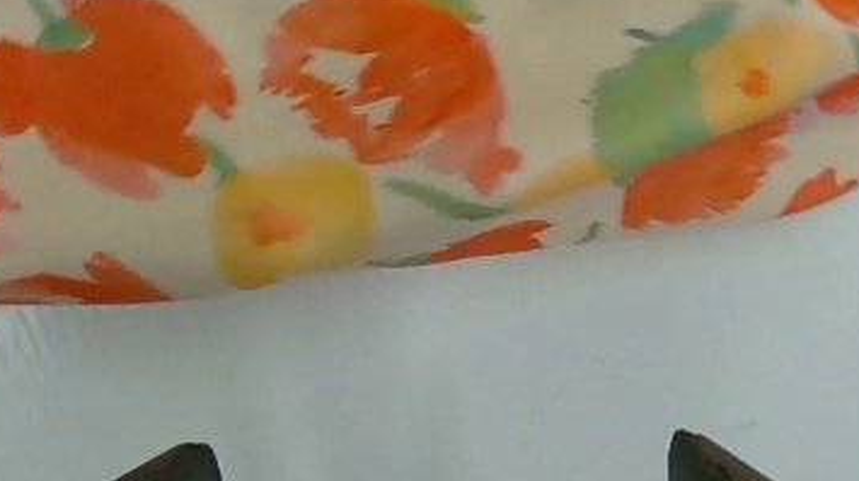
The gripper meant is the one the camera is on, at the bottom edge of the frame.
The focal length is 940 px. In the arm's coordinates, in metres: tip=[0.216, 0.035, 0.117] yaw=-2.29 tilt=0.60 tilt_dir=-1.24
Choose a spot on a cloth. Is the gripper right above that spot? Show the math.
Cloth: at (398, 1)
Where the gripper would land: (332, 289)
Gap right in the picture: about 0.007 m
Gap up in the picture: about 0.067 m
Picture right, in the arm's axes = (cos(yaw), sin(yaw)) = (cos(-2.29), sin(-2.29)) = (-0.659, -0.752)
Picture up, in the arm's axes = (-sin(yaw), cos(yaw)) = (0.752, -0.659)
Move = gap right * picture right + gap up * picture up = 0.007 * (-0.659, -0.752) + 0.067 * (0.752, -0.659) = (0.046, -0.049) m
Goal = tip + move = (0.216, 0.035) + (0.046, -0.049) = (0.262, -0.014) m
Distance to move = sqrt(0.046^2 + (-0.049)^2) = 0.067 m
Lined up (within 0.02 m)? 0.067 >= 0.02, so no
